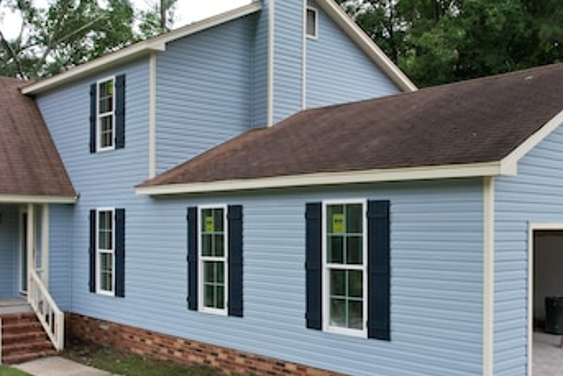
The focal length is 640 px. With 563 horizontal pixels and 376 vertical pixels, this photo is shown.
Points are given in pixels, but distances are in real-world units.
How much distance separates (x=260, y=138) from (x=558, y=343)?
619cm

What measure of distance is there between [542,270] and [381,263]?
706cm

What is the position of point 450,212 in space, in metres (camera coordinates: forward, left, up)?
(6.69, -1.81, -0.26)

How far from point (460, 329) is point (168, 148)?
6.68 m

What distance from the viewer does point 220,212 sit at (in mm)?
9878

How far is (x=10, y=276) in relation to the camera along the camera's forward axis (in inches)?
561

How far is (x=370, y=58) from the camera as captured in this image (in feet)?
49.3

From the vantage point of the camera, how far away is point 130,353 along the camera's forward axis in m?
11.5

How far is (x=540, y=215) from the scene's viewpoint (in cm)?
725

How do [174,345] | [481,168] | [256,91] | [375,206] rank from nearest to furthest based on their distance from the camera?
[481,168]
[375,206]
[174,345]
[256,91]

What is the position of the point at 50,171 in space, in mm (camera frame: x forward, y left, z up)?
(13750, 4837, 327)

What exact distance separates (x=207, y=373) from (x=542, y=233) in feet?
22.7

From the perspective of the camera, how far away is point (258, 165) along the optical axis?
940 centimetres

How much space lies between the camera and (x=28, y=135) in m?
14.4

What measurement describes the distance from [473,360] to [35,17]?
23534 mm

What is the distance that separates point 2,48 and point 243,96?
15841 millimetres

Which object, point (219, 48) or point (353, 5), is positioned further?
point (353, 5)

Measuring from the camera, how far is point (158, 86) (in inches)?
450

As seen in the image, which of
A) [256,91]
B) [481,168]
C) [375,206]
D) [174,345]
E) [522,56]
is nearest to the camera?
[481,168]

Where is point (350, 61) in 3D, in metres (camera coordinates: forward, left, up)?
(14.53, -1.58, 2.85)

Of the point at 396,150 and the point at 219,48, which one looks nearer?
the point at 396,150

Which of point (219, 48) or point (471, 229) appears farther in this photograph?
point (219, 48)

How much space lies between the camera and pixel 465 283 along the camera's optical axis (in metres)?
6.51
